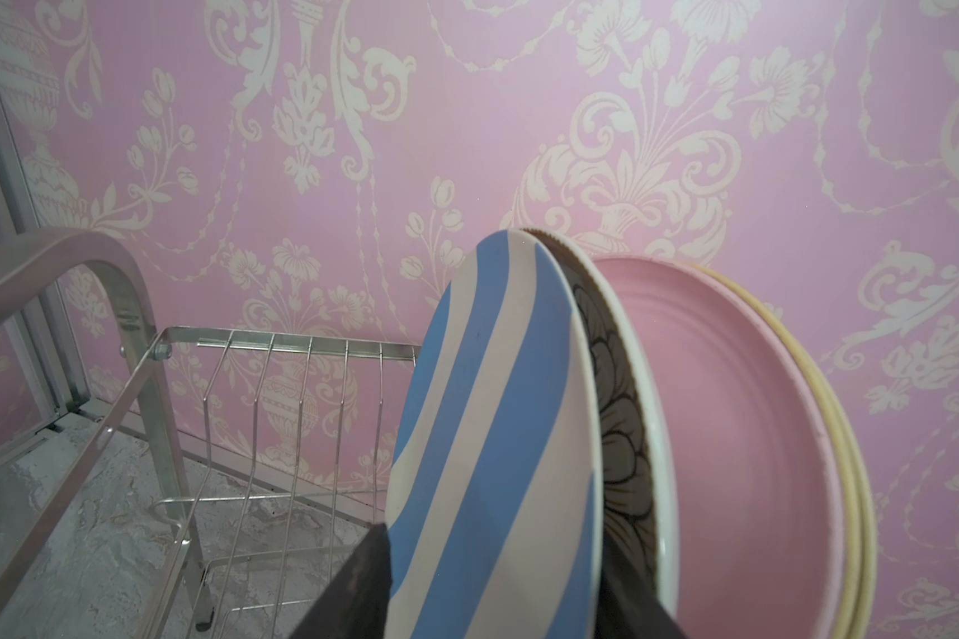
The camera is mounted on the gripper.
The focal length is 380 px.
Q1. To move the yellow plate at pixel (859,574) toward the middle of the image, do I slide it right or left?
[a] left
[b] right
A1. [a]

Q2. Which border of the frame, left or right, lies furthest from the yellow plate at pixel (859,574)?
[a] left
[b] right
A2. [a]

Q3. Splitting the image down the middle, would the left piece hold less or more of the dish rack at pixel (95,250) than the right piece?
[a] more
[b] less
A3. [a]

